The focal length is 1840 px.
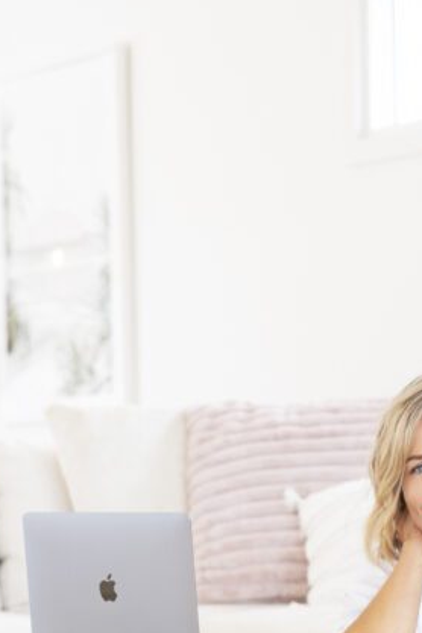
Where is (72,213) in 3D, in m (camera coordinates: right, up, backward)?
(-0.44, 0.33, -5.94)

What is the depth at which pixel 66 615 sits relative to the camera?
260cm

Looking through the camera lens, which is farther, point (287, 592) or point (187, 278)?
point (187, 278)

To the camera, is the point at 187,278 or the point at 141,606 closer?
the point at 141,606

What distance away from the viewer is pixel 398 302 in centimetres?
492

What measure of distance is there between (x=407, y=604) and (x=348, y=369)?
2.59m

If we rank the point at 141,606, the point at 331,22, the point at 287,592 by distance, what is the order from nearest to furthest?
the point at 141,606, the point at 287,592, the point at 331,22

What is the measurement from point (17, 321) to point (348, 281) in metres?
1.48

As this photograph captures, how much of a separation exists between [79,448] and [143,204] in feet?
4.60

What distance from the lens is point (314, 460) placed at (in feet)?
13.7

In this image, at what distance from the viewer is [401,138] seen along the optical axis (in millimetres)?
4917

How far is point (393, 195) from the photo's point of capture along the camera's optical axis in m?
4.95

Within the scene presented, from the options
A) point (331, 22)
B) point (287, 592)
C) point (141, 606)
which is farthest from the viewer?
point (331, 22)

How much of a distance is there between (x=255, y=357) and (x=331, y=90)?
79 cm

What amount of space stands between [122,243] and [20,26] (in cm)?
92

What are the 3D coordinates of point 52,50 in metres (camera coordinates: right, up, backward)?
(-0.51, 0.86, -6.05)

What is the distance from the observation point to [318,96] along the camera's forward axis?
204 inches

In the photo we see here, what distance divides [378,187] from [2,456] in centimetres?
125

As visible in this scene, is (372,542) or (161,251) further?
(161,251)

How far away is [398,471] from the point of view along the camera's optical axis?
248cm

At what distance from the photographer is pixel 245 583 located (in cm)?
414

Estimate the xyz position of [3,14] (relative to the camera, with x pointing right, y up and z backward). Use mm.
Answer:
(-686, 1001, -6234)

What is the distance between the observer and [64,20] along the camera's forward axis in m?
6.01
